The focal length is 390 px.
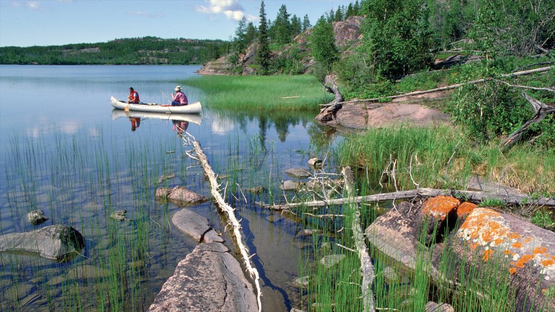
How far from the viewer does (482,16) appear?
9.30 metres

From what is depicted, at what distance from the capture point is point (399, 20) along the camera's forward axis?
69.2 ft

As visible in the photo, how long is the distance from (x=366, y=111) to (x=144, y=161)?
34.3 ft

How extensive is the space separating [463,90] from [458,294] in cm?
625

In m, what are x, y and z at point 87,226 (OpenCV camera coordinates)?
(-3.09, 1.15, 6.36)

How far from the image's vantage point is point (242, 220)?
22.7ft

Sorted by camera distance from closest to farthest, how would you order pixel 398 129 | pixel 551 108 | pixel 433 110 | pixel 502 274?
pixel 502 274
pixel 551 108
pixel 398 129
pixel 433 110

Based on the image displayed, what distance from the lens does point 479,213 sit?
16.2ft

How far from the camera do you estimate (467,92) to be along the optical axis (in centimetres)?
916

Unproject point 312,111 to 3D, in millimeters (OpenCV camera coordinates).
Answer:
(1857, -2375, 20781)

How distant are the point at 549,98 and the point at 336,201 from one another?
6.86 m

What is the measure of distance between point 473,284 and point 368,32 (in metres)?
18.9

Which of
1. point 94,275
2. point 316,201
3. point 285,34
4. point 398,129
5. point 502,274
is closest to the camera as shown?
point 502,274

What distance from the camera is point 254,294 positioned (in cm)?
457

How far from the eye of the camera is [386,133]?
995 centimetres

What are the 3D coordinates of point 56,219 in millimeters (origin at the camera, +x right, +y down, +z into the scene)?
(-3757, 1081, 6641)

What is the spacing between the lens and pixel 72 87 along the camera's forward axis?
34.1 meters

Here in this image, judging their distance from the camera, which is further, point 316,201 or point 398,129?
point 398,129

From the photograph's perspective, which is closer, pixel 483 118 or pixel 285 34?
pixel 483 118

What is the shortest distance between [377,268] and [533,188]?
4.36 metres

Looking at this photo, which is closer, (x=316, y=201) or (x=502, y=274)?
(x=502, y=274)

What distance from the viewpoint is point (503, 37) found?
11.8 meters

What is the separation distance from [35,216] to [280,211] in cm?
411
